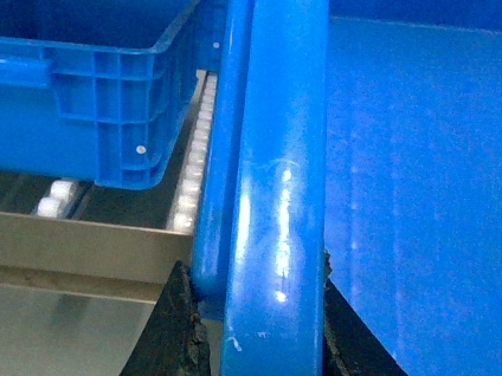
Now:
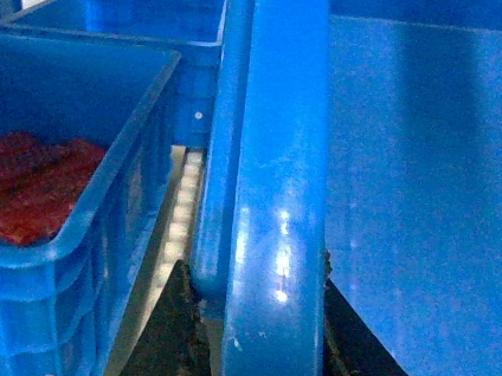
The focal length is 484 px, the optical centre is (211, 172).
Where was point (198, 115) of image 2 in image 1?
[216, 45]
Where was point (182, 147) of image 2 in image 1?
[204, 71]
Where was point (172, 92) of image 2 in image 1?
[198, 19]
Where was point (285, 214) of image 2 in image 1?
moved
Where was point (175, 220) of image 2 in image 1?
[201, 110]
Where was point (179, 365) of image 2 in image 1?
on the gripper
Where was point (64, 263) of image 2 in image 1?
[157, 62]
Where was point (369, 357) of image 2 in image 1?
on the gripper
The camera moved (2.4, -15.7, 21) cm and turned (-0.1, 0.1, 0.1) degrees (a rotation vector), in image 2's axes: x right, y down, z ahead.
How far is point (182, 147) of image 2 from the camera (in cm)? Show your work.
In image 1: (204, 71)
Lens distortion: small
With the camera's turn undone = (204, 71) rotated by (0.1, -0.1, -0.1) degrees = (203, 70)
Shift in y = 70 - 147 = -77 px
Pixels from centre = 70 - 172 = -102 px
Depth = (focal length * move down - pixels from centre * move ahead) / shift = (484 * (-15.7) - (-102) * 21) / (-77) = (-7598.8 - (-2142)) / (-77) = -5456.8 / (-77) = 70.9 cm
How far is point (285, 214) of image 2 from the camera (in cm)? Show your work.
In image 1: it moved, so can't triangulate
Estimated depth ≈ 8.0 cm
